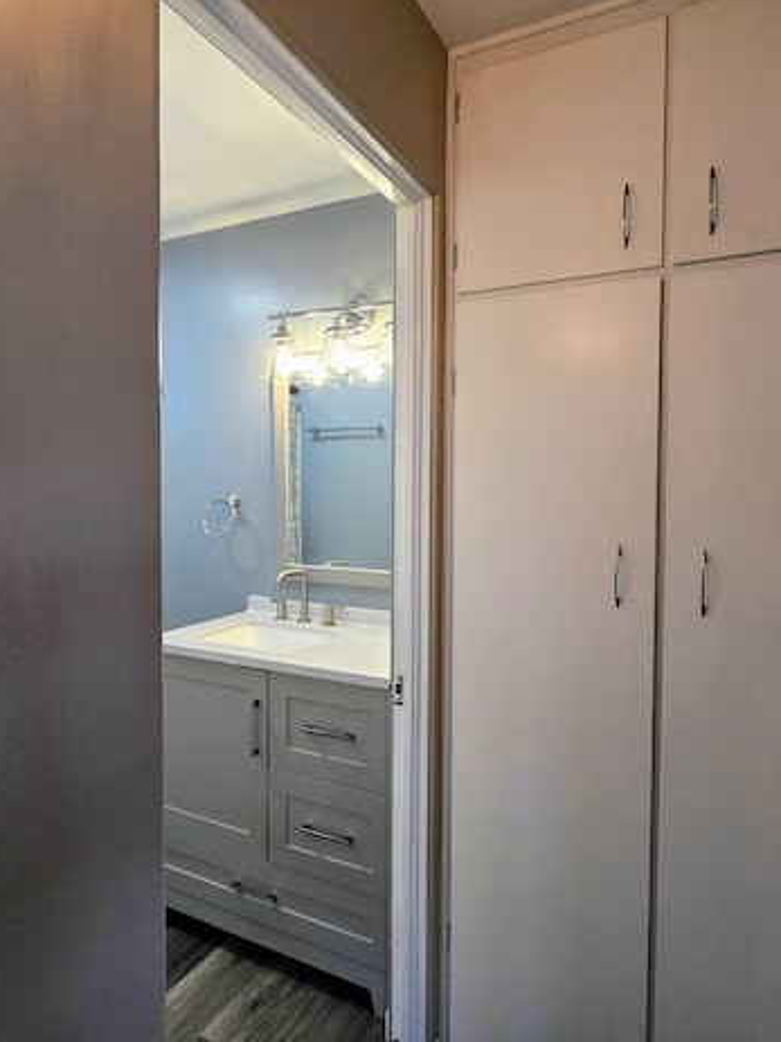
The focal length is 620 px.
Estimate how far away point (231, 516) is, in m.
2.489
